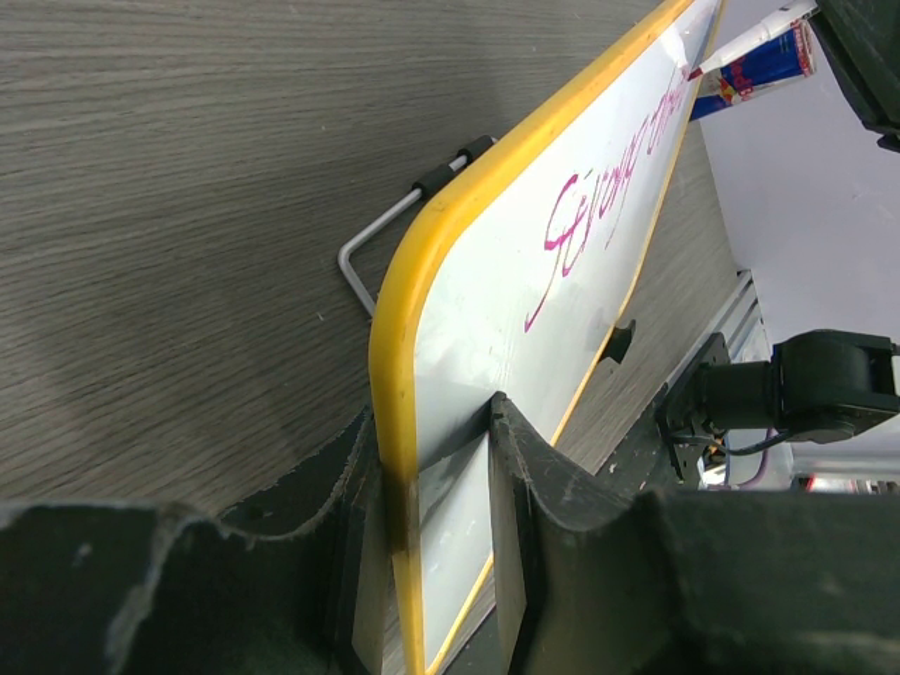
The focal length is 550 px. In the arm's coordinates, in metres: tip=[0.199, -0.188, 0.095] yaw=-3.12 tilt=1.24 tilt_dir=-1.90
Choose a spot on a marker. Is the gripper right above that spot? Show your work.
Marker: at (761, 28)
Where the gripper would land: (275, 422)
Gap right in the picture ≈ 0.143 m
Gap up in the picture ≈ 0.176 m
Picture right, in the arm's axes = (cos(yaw), sin(yaw)) = (cos(-3.12), sin(-3.12)) = (-1.000, -0.022)
Picture up, in the arm's axes = (-sin(yaw), cos(yaw)) = (0.022, -1.000)
Move = gap right · picture right + gap up · picture up = 0.143 · (-1.000, -0.022) + 0.176 · (0.022, -1.000) = (-0.139, -0.179) m
New position = tip + move = (0.199, -0.188) + (-0.139, -0.179) = (0.060, -0.367) m
Length of the move = √((-0.139)² + (-0.179)²) = 0.227 m
Lined up (within 0.02 m)? 0.227 ≥ 0.02, so no
